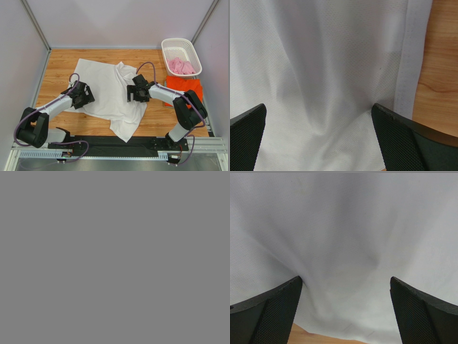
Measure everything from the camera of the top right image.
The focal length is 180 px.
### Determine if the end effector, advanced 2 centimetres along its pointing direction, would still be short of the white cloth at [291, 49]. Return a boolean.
true

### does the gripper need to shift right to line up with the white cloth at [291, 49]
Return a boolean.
false

